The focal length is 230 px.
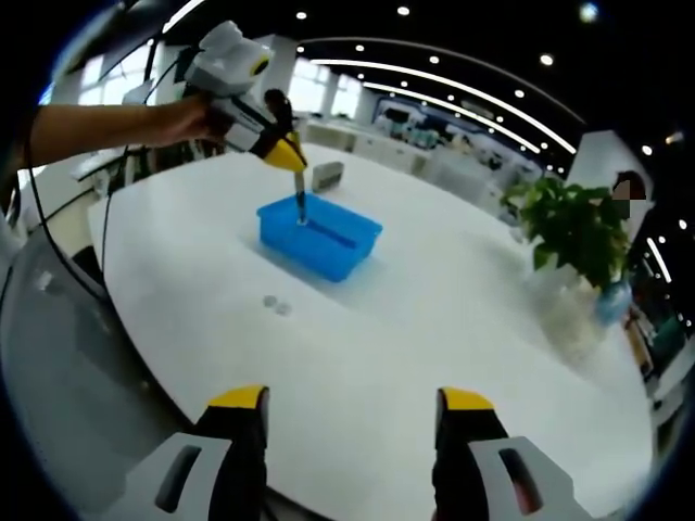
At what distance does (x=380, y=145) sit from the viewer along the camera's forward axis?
2357 mm

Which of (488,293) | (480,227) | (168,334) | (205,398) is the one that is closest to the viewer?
(205,398)

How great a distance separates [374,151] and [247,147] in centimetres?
261.6

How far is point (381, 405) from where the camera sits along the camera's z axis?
19.7 centimetres

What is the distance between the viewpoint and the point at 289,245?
32.9cm

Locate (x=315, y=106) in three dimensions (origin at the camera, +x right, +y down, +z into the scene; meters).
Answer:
(-0.760, -3.685, 3.980)

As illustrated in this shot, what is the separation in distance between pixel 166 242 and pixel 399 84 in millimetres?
6043

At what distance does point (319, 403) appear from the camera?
0.187m

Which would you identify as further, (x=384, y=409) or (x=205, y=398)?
(x=384, y=409)

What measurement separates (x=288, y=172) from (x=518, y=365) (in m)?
0.756

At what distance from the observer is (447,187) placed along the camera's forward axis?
140.9 cm

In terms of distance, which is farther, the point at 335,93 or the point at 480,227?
the point at 335,93

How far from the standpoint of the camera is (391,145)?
2.317m

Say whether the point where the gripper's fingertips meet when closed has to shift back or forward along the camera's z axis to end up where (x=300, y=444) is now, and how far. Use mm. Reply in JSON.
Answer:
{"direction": "forward", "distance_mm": 27}

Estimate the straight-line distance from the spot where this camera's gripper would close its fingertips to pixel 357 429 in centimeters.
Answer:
9.1

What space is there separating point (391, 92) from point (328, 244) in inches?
230.01

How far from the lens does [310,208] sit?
1.349 ft

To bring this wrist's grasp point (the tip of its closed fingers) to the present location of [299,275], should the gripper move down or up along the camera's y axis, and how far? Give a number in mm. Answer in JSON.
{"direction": "up", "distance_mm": 63}

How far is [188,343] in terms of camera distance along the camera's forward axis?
0.191 metres

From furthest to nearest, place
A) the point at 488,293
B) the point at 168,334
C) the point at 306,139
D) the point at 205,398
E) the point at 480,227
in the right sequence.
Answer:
1. the point at 306,139
2. the point at 480,227
3. the point at 488,293
4. the point at 168,334
5. the point at 205,398

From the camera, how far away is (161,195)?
1.330ft

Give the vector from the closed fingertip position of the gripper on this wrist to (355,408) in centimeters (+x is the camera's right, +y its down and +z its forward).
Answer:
(0.1, 6.3, 6.5)

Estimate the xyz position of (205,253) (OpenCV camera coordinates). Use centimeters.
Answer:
(-21.9, -3.4, 29.8)

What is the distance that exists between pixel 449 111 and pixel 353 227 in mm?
5619

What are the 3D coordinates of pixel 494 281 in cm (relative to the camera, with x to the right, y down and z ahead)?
(31.9, 1.3, 43.7)

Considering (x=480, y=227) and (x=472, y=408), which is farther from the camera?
(x=480, y=227)

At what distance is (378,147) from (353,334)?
2.652m
